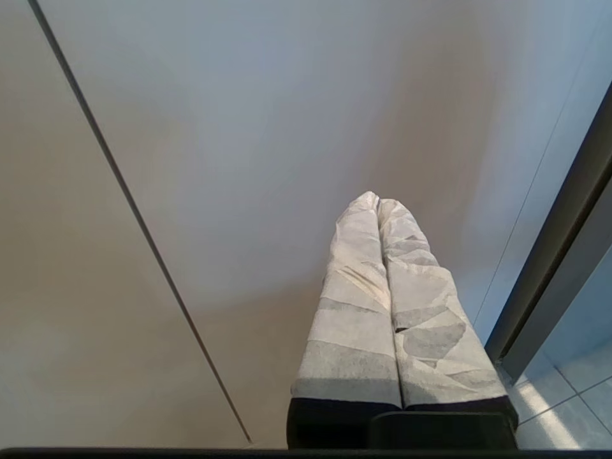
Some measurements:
depth reading for the point at [547, 203] ... 0.580 meters
distant one of the point at [96, 213], the point at [488, 134] ... The point at [488, 134]
the point at [551, 234] z-depth ... 0.655 meters
spatial distance the point at [547, 203] to the point at [206, 283] ... 0.485 meters
viewer distance to the point at [215, 236] ... 0.385 meters
the point at [394, 125] z distance from camera ... 0.375 meters
the point at [206, 283] depth ... 0.423 meters
